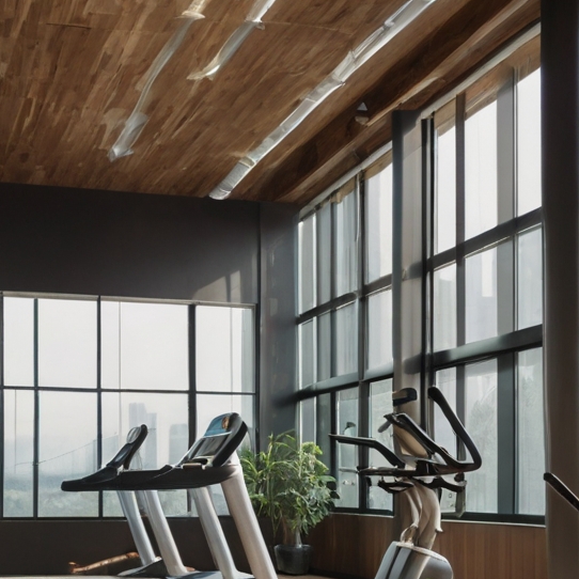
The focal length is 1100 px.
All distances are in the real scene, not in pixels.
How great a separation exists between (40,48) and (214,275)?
4.54 meters

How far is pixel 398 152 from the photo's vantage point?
31.1ft

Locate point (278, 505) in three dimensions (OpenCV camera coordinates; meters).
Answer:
(-0.11, 2.10, 10.62)

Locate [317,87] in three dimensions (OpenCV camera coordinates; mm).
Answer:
(207, -1531, 8533)

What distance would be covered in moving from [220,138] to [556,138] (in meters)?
3.68

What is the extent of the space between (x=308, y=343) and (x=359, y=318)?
1.43 metres

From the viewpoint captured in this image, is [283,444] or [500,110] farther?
[283,444]

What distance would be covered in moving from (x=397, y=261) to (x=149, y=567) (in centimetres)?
325

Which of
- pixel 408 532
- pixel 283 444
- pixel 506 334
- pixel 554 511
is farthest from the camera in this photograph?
pixel 283 444

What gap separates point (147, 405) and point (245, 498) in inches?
184

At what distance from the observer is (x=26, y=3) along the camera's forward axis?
6.96m

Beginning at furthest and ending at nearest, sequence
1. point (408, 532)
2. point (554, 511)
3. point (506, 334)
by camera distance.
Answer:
point (506, 334)
point (554, 511)
point (408, 532)

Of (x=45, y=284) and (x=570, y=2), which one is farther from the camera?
(x=45, y=284)

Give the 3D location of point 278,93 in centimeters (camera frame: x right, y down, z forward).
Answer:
(-9, -153, 875)

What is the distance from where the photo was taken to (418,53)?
28.3 ft

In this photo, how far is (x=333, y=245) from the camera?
11373 mm

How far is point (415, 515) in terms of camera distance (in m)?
5.64

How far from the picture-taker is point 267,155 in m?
10.8

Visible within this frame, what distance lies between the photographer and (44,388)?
11.2 metres

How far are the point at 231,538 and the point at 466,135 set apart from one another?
4916 millimetres

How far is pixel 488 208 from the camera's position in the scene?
8422mm

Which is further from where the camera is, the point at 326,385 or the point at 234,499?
the point at 326,385

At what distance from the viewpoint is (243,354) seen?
12042mm
